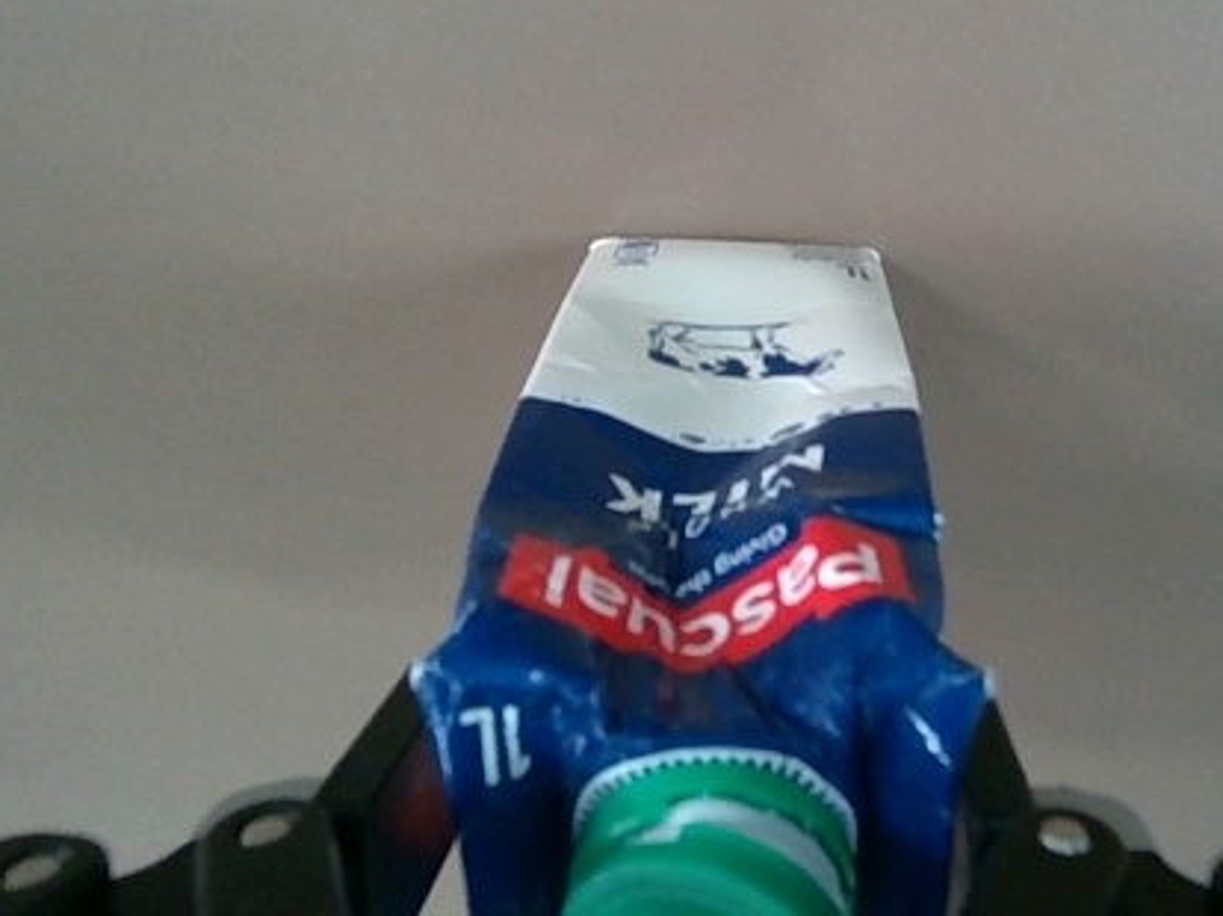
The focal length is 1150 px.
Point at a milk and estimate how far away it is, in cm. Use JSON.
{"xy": [704, 568], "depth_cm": 15.5}
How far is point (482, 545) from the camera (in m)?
0.151
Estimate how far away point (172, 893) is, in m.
0.110
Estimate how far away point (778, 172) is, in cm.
28.4
